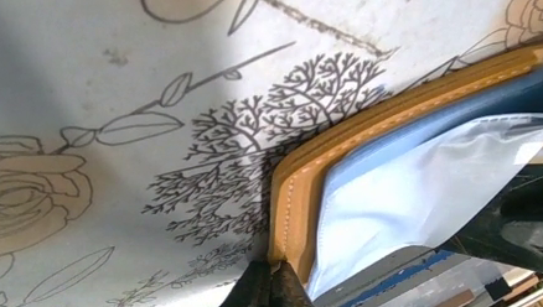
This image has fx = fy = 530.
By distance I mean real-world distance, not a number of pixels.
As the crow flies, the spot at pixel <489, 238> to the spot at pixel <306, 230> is 7.3 cm.
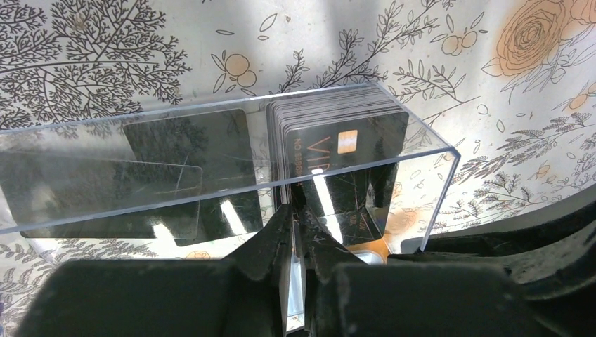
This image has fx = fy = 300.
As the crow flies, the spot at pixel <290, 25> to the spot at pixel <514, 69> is 13.2 cm.
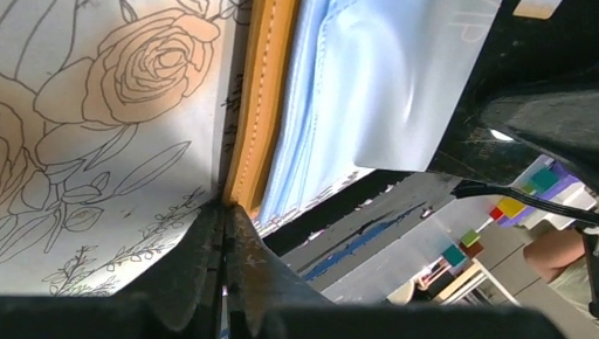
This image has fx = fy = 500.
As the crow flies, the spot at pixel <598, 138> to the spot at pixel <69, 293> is 14.7 cm.
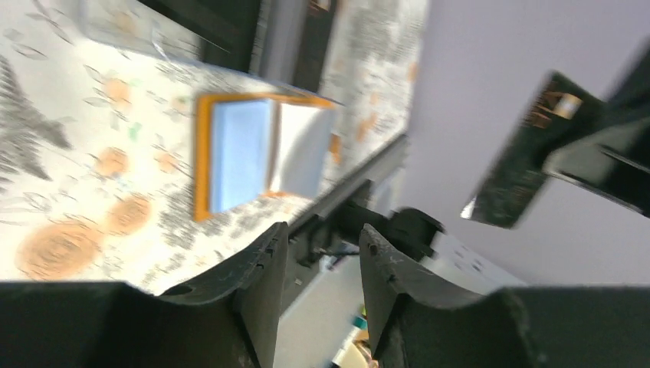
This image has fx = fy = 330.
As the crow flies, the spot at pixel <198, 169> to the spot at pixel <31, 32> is 12.6 cm.
